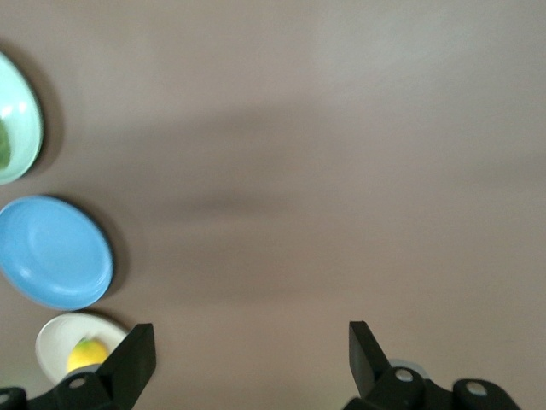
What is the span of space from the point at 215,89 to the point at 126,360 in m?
0.37

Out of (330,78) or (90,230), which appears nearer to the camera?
(330,78)

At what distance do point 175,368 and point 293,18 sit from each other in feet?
1.96

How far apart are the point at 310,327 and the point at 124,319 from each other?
0.33 m

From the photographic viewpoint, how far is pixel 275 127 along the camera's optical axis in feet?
1.41

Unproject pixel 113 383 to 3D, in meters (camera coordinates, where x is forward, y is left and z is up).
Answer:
(0.112, 0.056, -0.060)

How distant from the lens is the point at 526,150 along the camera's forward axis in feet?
1.32

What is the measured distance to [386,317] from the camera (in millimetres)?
510

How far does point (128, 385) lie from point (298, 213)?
1.188ft

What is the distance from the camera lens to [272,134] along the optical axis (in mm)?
435

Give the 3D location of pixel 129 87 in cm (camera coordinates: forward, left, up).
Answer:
(43.6, 19.4, 15.8)

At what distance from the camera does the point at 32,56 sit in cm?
43.6

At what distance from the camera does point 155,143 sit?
458mm

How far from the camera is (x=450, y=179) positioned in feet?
1.40

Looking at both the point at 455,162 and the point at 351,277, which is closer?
the point at 455,162

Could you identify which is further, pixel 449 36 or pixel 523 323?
pixel 523 323

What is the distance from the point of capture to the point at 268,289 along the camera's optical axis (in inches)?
20.41

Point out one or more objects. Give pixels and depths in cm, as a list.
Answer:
- lemon [85, 353]: 55.5 cm
